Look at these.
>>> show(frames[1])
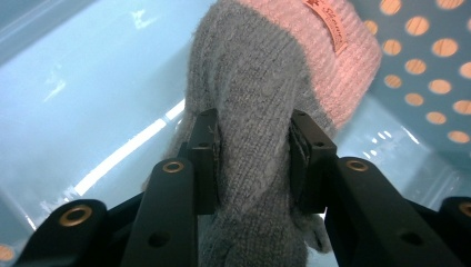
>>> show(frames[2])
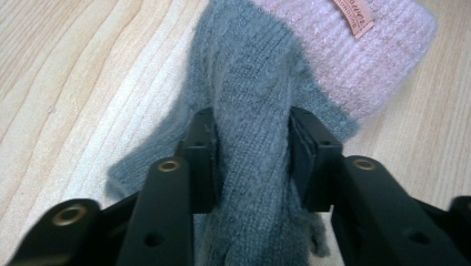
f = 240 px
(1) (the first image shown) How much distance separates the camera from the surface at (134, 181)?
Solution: Roughly 0.141 m
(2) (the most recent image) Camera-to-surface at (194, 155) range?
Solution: Roughly 0.077 m
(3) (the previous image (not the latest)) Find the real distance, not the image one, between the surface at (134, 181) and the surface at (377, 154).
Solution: Roughly 0.154 m
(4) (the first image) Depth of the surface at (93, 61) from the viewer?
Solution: Roughly 0.155 m
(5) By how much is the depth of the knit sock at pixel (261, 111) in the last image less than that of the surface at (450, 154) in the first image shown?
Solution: 0.069 m
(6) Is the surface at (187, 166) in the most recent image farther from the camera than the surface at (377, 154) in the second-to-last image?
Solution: Nope
